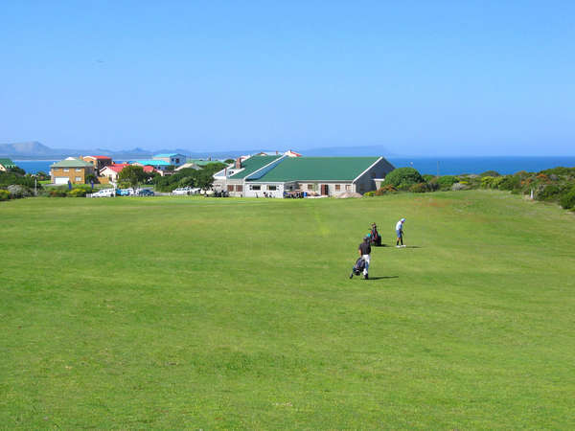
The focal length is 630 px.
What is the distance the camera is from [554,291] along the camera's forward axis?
2570 centimetres

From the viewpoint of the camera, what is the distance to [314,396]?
497 inches

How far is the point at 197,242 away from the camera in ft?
126

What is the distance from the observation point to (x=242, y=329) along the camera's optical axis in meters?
17.8

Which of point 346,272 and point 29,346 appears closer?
point 29,346

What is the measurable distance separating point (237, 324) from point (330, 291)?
6.60 m

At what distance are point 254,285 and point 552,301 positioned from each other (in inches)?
446

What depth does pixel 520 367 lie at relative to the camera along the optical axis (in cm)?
1517

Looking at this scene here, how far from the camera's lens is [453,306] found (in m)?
22.2

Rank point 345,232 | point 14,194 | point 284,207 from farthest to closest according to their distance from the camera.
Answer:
point 14,194 > point 284,207 > point 345,232

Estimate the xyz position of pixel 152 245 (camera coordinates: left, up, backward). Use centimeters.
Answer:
(780, -175, -3647)

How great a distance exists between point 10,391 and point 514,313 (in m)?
15.9

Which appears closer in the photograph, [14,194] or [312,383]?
[312,383]

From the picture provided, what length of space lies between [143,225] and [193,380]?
35429 mm

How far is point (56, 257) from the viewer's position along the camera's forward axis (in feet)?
99.9

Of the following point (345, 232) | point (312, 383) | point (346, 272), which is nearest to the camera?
point (312, 383)

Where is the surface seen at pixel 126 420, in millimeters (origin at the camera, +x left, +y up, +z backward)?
(2783, -3564, -10914)

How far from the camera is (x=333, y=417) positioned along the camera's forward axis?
11.5 metres

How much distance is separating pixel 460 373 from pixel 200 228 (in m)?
33.7

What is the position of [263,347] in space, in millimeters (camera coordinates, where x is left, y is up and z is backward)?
(625, -3368, -16094)

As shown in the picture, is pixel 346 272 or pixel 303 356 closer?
pixel 303 356

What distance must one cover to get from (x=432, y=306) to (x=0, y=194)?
209ft

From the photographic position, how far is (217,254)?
110 ft
